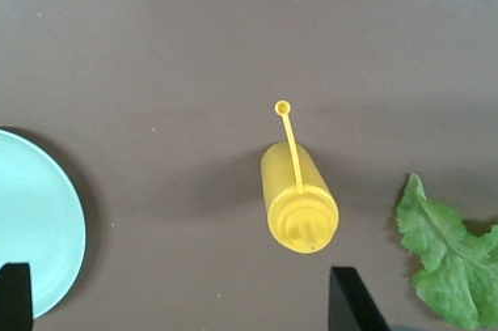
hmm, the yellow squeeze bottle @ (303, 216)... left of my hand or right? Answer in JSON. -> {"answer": "right"}
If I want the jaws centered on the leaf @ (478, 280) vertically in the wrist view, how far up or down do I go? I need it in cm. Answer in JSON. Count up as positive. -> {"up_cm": -15.2}
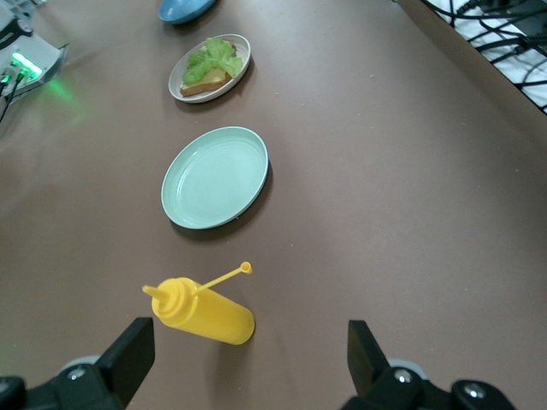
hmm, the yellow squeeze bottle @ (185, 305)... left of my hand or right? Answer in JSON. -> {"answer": "left"}
